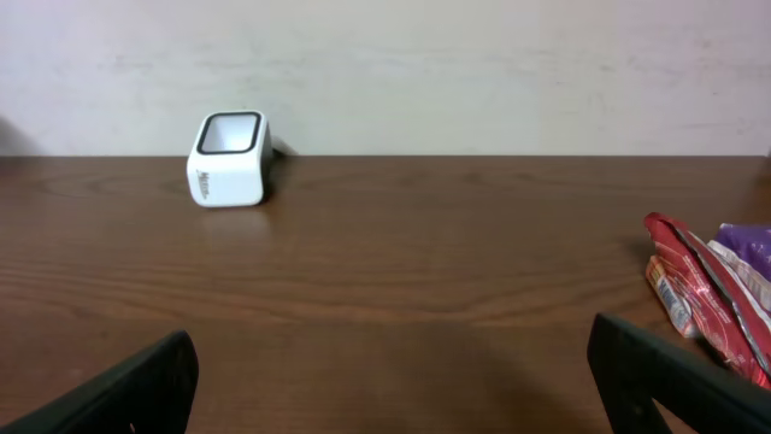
Could you tell me how far to the left or right the purple packet is from the fingers? Roughly is fine.
Answer:
right by 303 mm
What distance along the pointing axis separates the jaws from the purple packet? Roughly is fine.
Answer:
roughly 218 mm
